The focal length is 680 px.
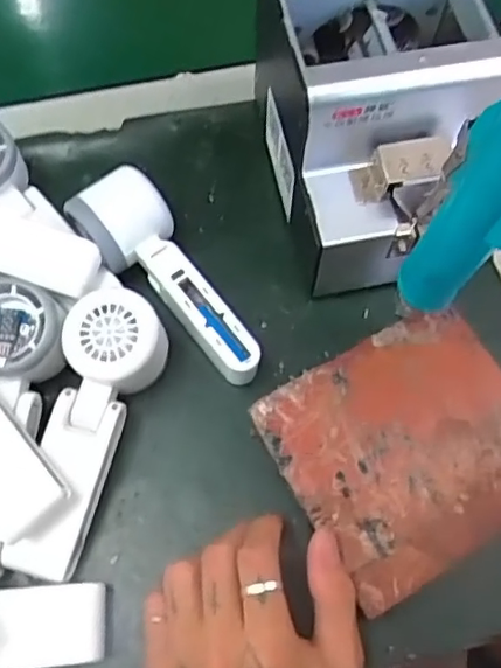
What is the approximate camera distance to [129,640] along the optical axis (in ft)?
1.310

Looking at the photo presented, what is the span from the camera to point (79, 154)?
0.503 meters

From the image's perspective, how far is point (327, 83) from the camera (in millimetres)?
361

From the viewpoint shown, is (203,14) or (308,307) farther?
(203,14)

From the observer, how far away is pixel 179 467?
43.6cm

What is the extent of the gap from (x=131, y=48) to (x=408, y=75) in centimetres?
77.1

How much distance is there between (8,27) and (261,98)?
668 mm

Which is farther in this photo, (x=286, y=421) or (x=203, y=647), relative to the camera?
(x=286, y=421)

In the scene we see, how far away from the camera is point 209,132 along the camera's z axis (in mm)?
515

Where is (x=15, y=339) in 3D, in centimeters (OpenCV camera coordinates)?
(-14.1, 0.3, 41.1)

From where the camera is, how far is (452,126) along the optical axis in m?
0.405

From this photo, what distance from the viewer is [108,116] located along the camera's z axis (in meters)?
0.523

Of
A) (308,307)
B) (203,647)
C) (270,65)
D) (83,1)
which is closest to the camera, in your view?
(203,647)

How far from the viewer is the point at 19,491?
374 mm

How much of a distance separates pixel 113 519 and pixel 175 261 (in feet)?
0.533

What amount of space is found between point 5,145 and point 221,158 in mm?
156

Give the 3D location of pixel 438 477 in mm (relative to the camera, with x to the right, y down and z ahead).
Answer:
(107, 80, 391)

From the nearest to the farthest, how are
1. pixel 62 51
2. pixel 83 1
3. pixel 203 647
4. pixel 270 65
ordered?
pixel 203 647, pixel 270 65, pixel 83 1, pixel 62 51

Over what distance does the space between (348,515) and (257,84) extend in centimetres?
33.2

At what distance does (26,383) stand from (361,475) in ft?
0.685

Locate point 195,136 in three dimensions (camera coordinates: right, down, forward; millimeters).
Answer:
(-43, -154, 514)

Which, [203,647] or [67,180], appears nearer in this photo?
[203,647]

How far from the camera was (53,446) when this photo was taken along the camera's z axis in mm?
407
